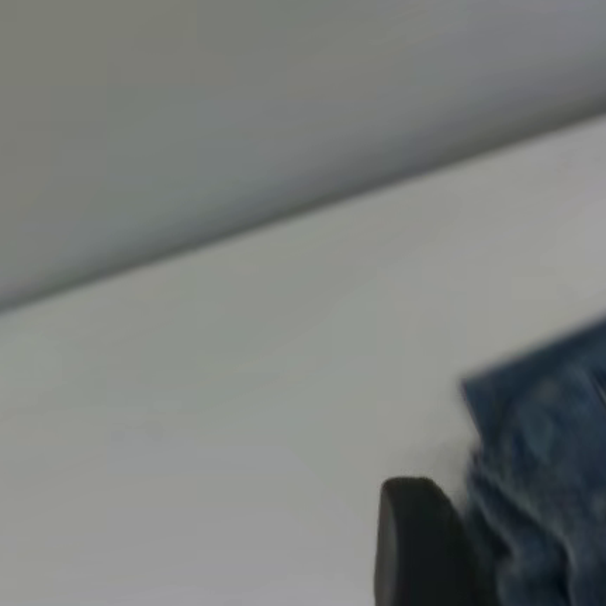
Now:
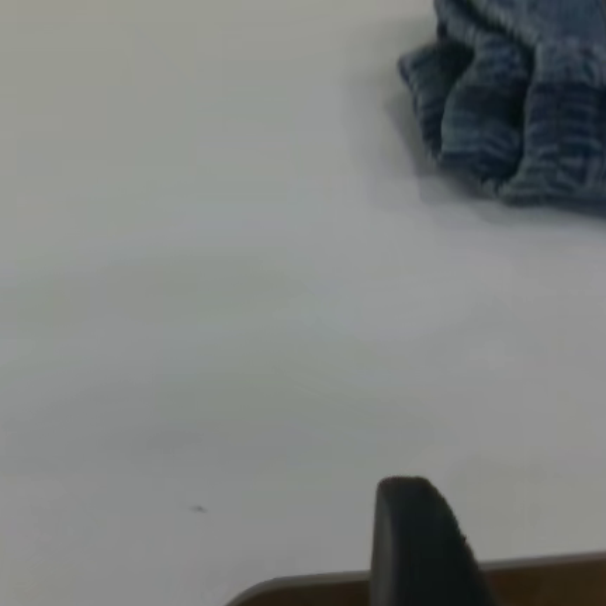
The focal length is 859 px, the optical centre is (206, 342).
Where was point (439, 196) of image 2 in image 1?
out of view
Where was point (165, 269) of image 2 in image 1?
out of view
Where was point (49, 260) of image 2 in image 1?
out of view
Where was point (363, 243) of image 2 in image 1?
out of view
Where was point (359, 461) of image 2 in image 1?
out of view
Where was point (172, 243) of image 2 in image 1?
out of view
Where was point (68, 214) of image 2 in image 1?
out of view
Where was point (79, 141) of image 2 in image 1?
out of view
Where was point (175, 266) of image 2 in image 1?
out of view
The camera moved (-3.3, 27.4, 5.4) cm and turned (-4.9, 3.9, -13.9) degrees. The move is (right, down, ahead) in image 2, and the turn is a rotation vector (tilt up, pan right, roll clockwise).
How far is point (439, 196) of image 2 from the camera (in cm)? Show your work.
In image 1: out of view, so can't triangulate
Depth by eye ~ 47.0 cm
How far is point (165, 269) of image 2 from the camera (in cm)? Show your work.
In image 1: out of view, so can't triangulate
Depth by eye ~ 46.3 cm
